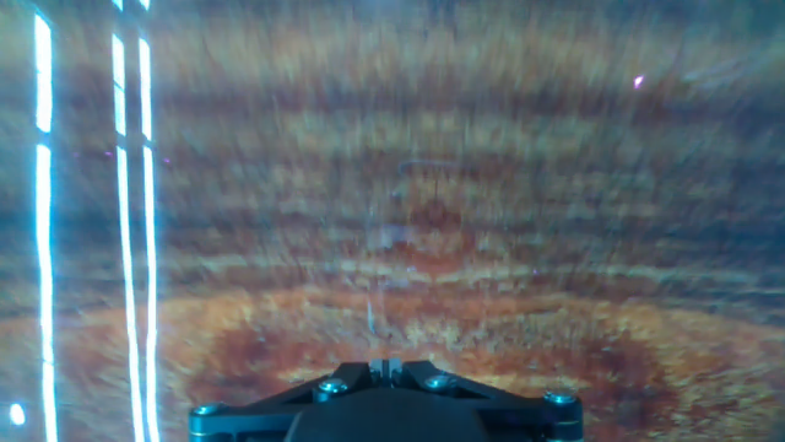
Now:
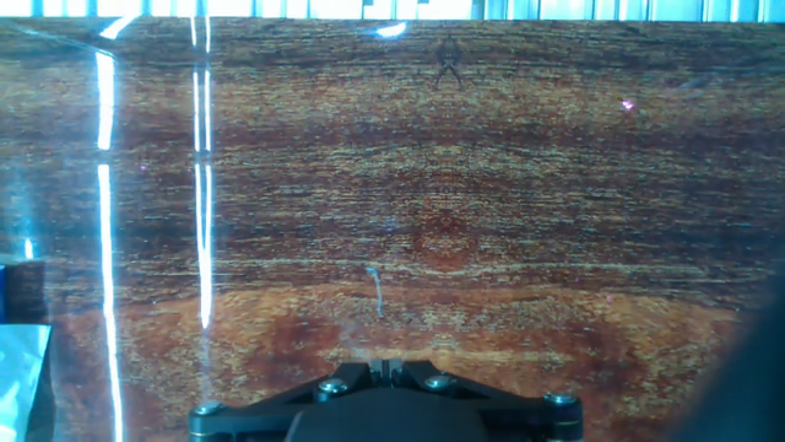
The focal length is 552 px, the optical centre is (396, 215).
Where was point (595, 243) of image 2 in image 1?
[620, 243]
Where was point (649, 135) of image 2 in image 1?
[690, 108]
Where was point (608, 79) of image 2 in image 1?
[642, 33]
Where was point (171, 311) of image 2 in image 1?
[99, 322]
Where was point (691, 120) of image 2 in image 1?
[742, 91]
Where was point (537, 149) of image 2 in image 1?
[551, 123]
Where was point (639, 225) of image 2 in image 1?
[675, 221]
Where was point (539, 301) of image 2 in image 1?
[548, 314]
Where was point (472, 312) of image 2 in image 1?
[467, 327]
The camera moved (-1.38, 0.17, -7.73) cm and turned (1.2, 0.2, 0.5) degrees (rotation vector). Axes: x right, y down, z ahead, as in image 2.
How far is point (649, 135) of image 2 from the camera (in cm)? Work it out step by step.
Match in image 1: (690, 108)
Lens distortion: small
With the camera's turn undone = (690, 108) rotated by (-1.2, -0.2, -0.5) degrees = (686, 118)
Parallax in x = 686 − 649 = 37 px
Pixels from centre = 686 − 396 = 290 px
Depth = (focal length × move right − pixels from centre × move ahead) ÷ parallax = (552 × (-1.38) − 290 × (-7.73)) ÷ 37 = (-761.76 − (-2241.7)) ÷ 37 = 1479.94 ÷ 37 = 40.0 cm
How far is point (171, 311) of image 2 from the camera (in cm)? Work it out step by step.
Match in image 1: (99, 322)
Lens distortion: small
With the camera's turn undone = (99, 322) rotated by (-1.2, -0.2, -0.5) degrees = (96, 337)
Parallax in x = 96 − 171 = -75 px
Pixels from centre = 96 − 396 = -300 px
Depth = (focal length × move right − pixels from centre × move ahead) ÷ parallax = (552 × (-1.38) − (-300) × (-7.73)) ÷ (-75) = (-761.76 − 2319) ÷ (-75) = -3080.76 ÷ (-75) = 41.1 cm
